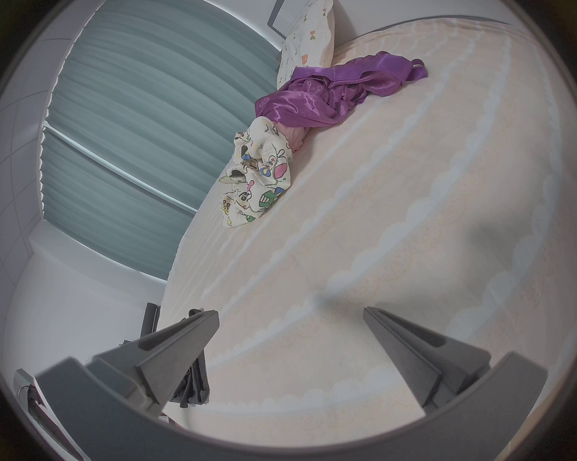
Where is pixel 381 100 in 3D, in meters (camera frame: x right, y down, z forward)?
(0.140, -0.197, 0.178)

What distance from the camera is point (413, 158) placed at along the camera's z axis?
0.382 ft

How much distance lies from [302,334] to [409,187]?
15.7cm

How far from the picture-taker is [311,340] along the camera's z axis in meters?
0.117

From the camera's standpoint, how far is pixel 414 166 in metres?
0.113

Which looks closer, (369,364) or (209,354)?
(369,364)

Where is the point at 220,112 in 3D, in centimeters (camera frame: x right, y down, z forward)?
(-60.1, -105.0, 114.7)

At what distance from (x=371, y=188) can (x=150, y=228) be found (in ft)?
7.623

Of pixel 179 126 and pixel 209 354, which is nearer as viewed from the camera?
pixel 209 354

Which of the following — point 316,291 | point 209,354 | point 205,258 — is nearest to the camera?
point 316,291

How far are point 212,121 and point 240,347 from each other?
163.5 cm

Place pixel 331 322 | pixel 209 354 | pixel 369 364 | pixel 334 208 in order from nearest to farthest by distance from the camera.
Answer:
pixel 369 364 < pixel 331 322 < pixel 334 208 < pixel 209 354

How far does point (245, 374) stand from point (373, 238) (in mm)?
206

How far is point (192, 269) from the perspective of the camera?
537mm

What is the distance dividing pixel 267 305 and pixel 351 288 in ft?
0.340

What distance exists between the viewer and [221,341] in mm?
213

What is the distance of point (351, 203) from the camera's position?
0.152m

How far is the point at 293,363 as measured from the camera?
0.116 metres

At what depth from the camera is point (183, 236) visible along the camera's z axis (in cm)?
138.5

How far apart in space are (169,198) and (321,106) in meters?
1.849

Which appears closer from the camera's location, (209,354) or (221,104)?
(209,354)

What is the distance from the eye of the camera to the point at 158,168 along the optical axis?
1250 mm

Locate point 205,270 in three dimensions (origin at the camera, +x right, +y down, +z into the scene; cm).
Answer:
(-22.9, 11.0, 40.1)
